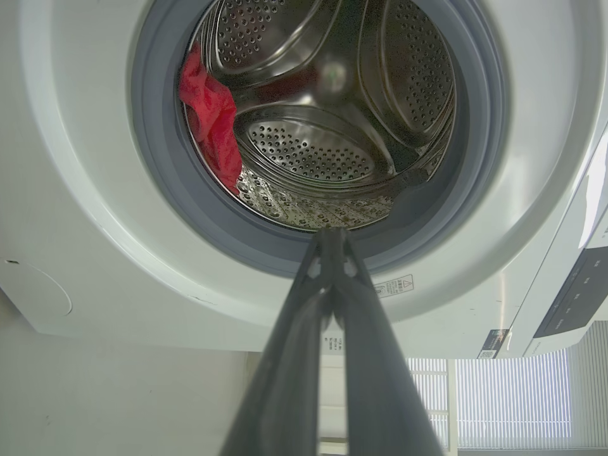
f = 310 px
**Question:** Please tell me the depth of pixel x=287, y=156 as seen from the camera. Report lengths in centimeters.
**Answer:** 71.8 cm or so.

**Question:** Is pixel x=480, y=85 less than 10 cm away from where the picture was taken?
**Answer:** no

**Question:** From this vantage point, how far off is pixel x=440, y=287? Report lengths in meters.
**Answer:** 0.372 m from the camera.

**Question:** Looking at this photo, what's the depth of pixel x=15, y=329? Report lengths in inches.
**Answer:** It's about 20.6 in away.

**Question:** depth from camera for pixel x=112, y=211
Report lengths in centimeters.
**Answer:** It's 37.6 cm away.

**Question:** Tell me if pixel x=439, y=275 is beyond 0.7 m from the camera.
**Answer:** no

